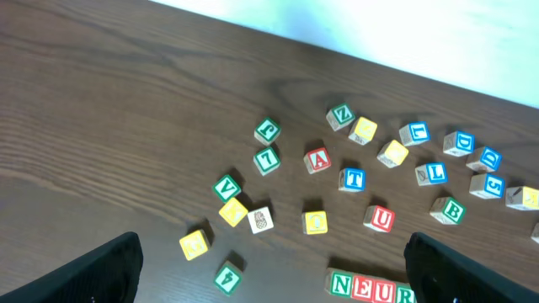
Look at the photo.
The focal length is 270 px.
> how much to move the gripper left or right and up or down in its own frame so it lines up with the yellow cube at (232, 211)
It's 2.1 in left and 6.7 in down.
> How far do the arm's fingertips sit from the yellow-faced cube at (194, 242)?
Around 12.0 in, I'd say.
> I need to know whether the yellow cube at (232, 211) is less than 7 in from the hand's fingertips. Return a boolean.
False
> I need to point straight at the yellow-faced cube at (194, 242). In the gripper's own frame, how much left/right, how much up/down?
Shift 4.1 in left and 7.9 in down.
